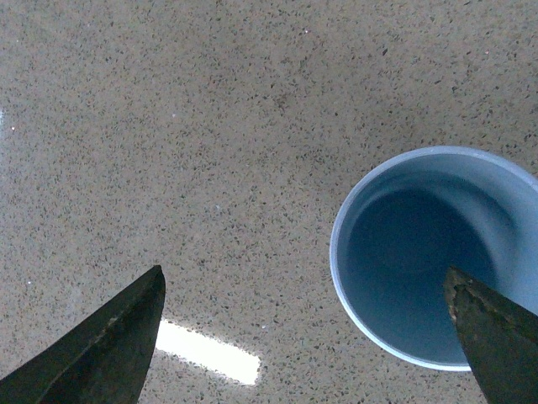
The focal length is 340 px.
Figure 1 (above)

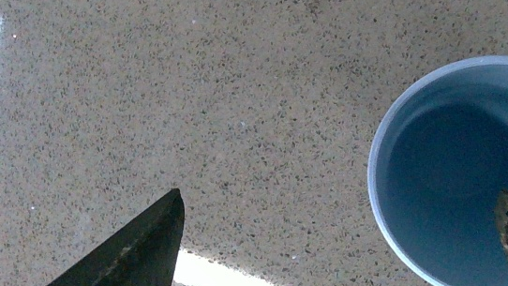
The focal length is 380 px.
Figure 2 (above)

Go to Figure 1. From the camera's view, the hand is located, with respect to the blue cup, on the left.
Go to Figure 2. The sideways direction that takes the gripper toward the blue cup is right.
